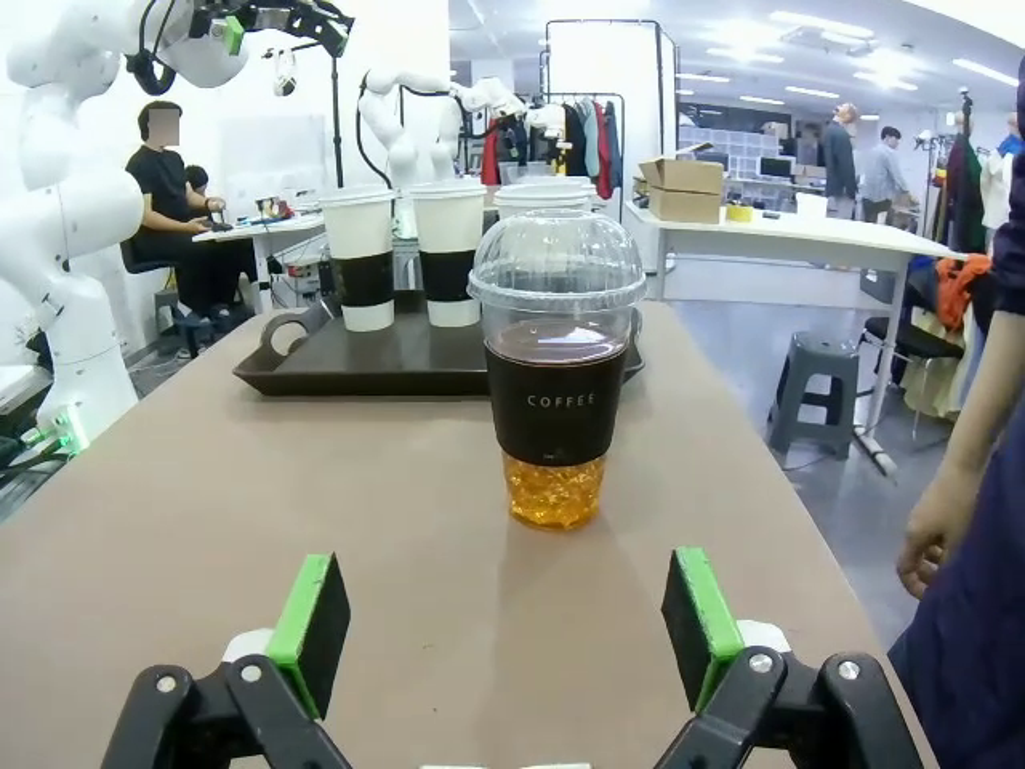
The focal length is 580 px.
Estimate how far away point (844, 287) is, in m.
4.31
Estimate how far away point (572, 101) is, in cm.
396.6
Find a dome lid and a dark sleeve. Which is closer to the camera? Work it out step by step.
Dome lid: pixel (556, 258), depth ≈ 26.2 cm
Dark sleeve: pixel (556, 402), depth ≈ 28.9 cm
Depths: 26.2 < 28.9
Closer to the camera: dome lid
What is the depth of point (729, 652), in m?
0.10
